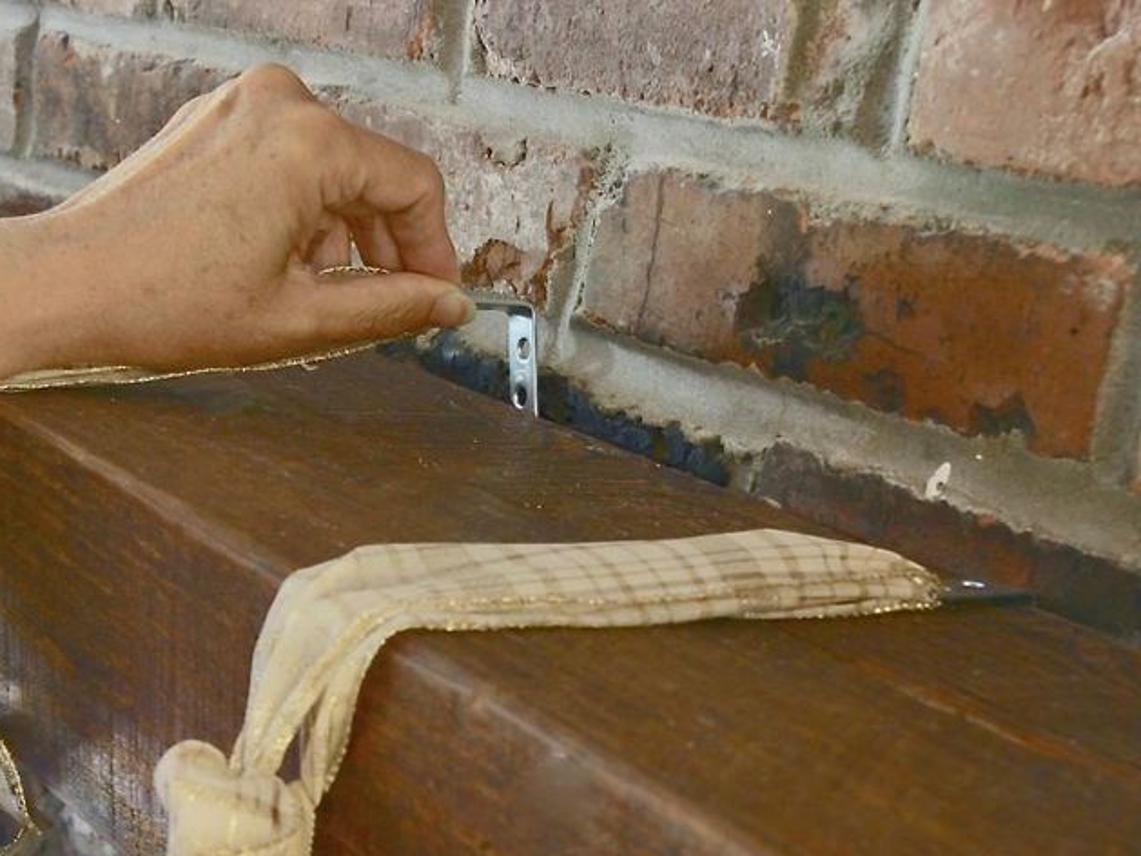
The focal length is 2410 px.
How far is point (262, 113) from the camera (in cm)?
79.3
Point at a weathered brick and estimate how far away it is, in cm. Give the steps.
Position in the image: (866, 303)
Edges: (594, 249), (1105, 358)
Apparent span = √((1105 − 594)² + (358 − 249)²) = 522 px
Real span ≈ 17.0 cm
Distance = focal length × real span / apparent span = 2410 × 17.0 / 522 = 78.5 cm
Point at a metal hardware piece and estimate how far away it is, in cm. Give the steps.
Position in the image: (519, 349)
Edges: (507, 296), (536, 416)
Apparent span = √((536 − 507)² + (416 − 296)²) = 123 px
Real span ≈ 4.5 cm
Distance = focal length × real span / apparent span = 2410 × 4.5 / 123 = 88.2 cm
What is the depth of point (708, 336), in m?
0.830
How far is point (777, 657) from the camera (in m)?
0.635
